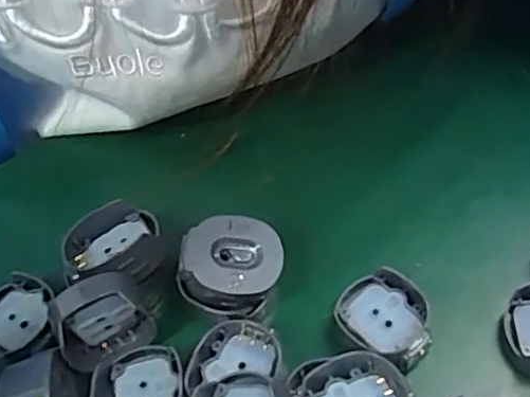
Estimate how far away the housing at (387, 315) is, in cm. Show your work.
Edges: (333, 314), (427, 314)
True span ≈ 2.8 cm
Span in pixels = 427 - 333 = 94 px
Focal length ≈ 630 px
Depth = focal length * true span / span in pixels = 630 * 2.8 / 94 = 18.8 cm
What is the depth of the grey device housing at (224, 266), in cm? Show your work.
Edges: (177, 265), (284, 265)
True span ≈ 3.2 cm
Span in pixels = 284 - 177 = 107 px
Depth = focal length * true span / span in pixels = 630 * 3.2 / 107 = 18.8 cm
